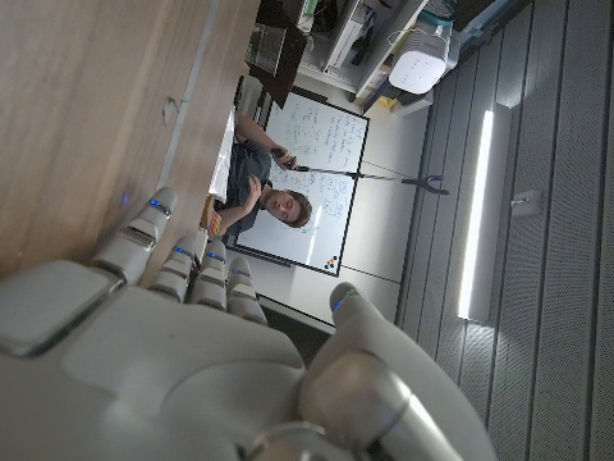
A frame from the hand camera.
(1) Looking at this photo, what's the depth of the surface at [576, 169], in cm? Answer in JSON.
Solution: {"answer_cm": 151.8}
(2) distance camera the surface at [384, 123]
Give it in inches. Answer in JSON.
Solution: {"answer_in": 104.8}
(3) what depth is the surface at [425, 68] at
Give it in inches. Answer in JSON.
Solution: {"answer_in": 77.3}
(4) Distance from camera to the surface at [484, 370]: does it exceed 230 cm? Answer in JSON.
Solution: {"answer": false}
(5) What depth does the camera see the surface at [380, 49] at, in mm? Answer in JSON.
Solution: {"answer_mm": 2093}
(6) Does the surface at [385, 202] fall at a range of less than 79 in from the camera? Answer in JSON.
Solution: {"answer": false}
